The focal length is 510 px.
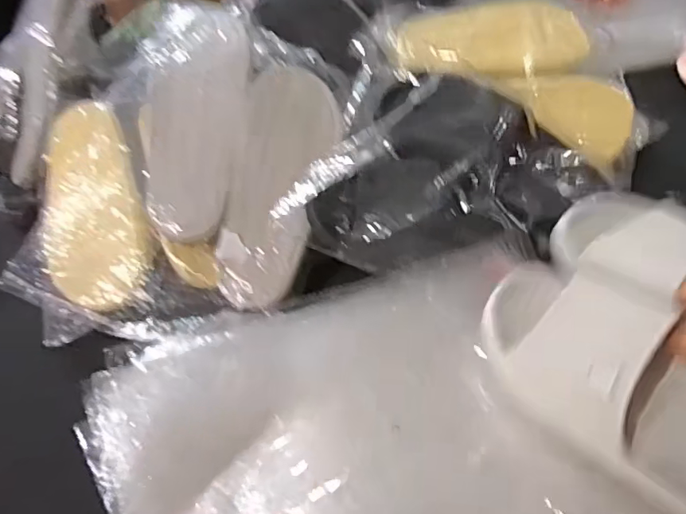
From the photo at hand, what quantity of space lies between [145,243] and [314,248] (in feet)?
0.56

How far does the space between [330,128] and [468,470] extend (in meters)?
0.37

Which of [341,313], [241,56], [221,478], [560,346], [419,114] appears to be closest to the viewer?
[560,346]

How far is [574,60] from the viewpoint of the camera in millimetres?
650

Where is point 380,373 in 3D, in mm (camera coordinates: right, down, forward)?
(34, 102, 432)

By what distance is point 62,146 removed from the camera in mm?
592

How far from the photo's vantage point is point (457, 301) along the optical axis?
1.506 ft

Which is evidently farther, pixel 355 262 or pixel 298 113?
pixel 298 113

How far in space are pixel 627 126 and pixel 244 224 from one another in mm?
450

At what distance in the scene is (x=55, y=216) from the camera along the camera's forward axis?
570 millimetres

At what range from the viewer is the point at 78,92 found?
60.7 cm

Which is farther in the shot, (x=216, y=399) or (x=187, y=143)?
(x=187, y=143)

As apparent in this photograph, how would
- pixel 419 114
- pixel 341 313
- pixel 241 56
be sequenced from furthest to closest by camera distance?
pixel 241 56 > pixel 419 114 > pixel 341 313

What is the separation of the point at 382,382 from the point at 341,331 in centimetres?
6.2

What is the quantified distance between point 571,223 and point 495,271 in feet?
0.26

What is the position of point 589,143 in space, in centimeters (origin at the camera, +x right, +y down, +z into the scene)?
(28.4, -12.8, 58.0)

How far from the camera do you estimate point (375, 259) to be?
0.49m

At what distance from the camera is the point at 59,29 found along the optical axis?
2.193ft

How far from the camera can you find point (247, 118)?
21.99 inches

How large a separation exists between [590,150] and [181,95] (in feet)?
1.50

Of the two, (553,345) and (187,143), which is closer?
(553,345)

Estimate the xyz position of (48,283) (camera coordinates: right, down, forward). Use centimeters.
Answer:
(-29.2, 3.1, 54.2)

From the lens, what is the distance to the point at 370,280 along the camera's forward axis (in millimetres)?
493
